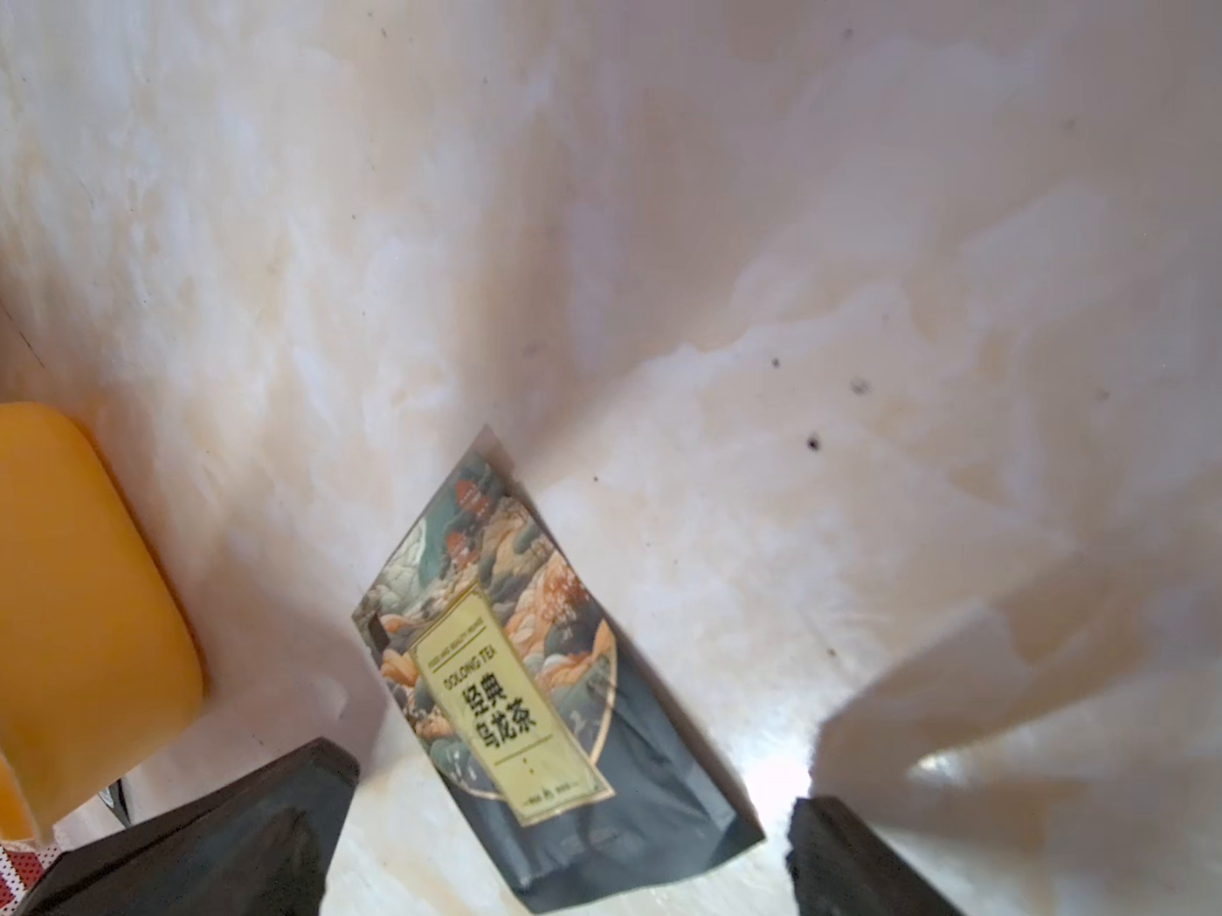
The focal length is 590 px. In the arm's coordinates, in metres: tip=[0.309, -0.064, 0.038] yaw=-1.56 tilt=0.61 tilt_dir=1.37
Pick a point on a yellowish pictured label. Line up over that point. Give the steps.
Yellowish pictured label: pixel (516, 692)
Going straight down, the gripper lands at: (637, 741)
Error right in the image ≈ -0.030 m
Error up in the image ≈ -0.001 m
Image right, in the arm's axes = (cos(yaw), sin(yaw)) = (cos(-1.56), sin(-1.56)) = (0.011, -1.000)
Image up, in the arm's axes = (-sin(yaw), cos(yaw)) = (1.000, 0.011)
Move = error right · image right + error up · image up = -0.030 · (0.011, -1.000) + (-0.001) · (1.000, 0.011) = (-0.001, 0.030) m
Target = tip + move = (0.309, -0.064) + (-0.001, 0.030) = (0.308, -0.034) m
Distance to move = √((-0.001)² + 0.030²) = 0.030 m
Lined up to begin with (within 0.02 m)? 0.030 ≥ 0.02, so no
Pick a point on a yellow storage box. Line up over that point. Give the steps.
Yellow storage box: pixel (5, 582)
Going straight down, the gripper lands at: (637, 741)
Error right in the image ≈ -0.196 m
Error up in the image ≈ -0.002 m
Image right, in the arm's axes = (cos(yaw), sin(yaw)) = (cos(-1.56), sin(-1.56)) = (0.011, -1.000)
Image up, in the arm's axes = (-sin(yaw), cos(yaw)) = (1.000, 0.011)
Move = error right · image right + error up · image up = -0.196 · (0.011, -1.000) + (-0.002) · (1.000, 0.011) = (-0.004, 0.196) m
Target = tip + move = (0.309, -0.064) + (-0.004, 0.196) = (0.305, 0.132) m
Distance to move = √((-0.004)² + 0.196²) = 0.196 m
Lined up to begin with (within 0.02 m)? 0.196 ≥ 0.02, so no
